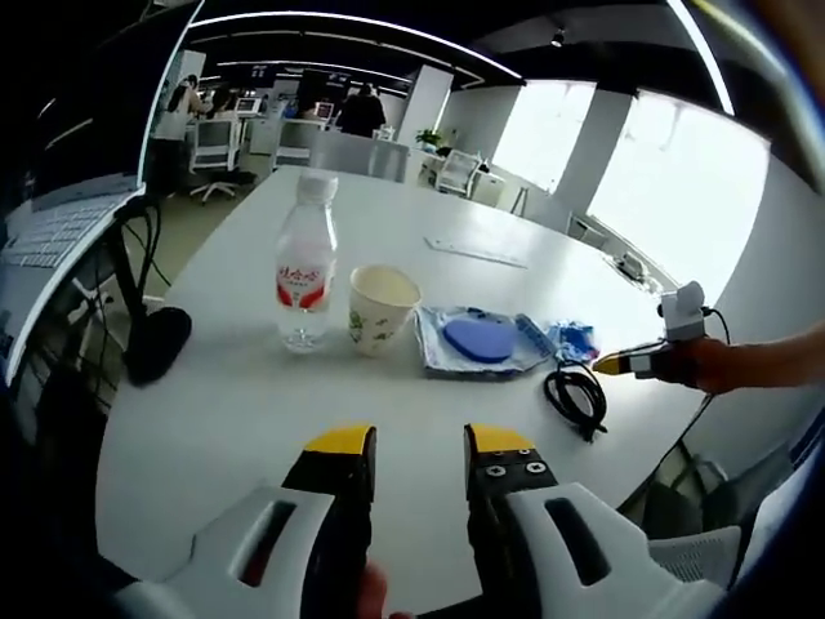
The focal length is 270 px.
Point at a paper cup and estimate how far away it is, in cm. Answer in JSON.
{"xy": [382, 307], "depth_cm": 24.5}
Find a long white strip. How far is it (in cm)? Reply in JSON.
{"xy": [478, 252], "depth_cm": 65.0}
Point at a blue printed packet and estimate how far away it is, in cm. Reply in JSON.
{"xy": [561, 338], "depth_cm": 41.8}
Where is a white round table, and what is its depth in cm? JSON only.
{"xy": [232, 424], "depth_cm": 17.5}
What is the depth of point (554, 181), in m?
3.057
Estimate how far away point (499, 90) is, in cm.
395.0
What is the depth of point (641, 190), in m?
1.914
